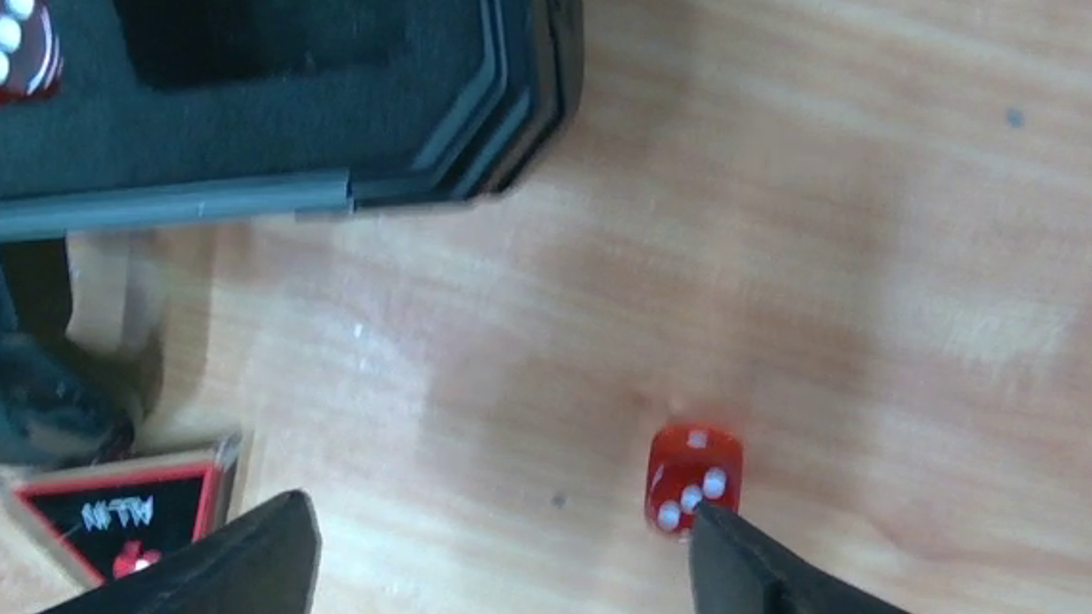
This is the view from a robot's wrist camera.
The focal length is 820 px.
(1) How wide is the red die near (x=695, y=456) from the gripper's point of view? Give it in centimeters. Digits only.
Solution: 1.7
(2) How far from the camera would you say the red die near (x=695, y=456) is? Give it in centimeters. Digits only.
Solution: 15.6
